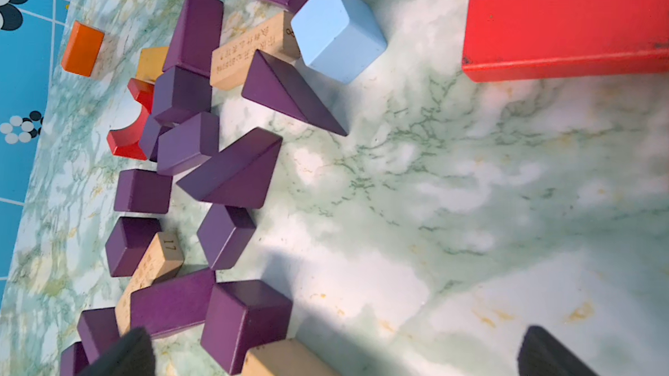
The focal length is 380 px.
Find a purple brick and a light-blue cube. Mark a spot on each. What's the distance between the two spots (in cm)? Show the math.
Purple brick: at (250, 310), depth ~ 17.0 cm
Light-blue cube: at (340, 38), depth ~ 16.7 cm
Offset in the image plane ~ 12.1 cm
Depth offset = 17.0 - 16.7 = 0.3 cm
Straight-line distance = sqrt(offset in the image plane**2 + depth offset**2) = sqrt(12.1**2 + 0.3**2) = 12.1 cm
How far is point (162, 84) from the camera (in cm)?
26.8
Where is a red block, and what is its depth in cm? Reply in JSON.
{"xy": [577, 23], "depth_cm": 12.0}
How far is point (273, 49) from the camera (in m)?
0.222
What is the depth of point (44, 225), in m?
0.478
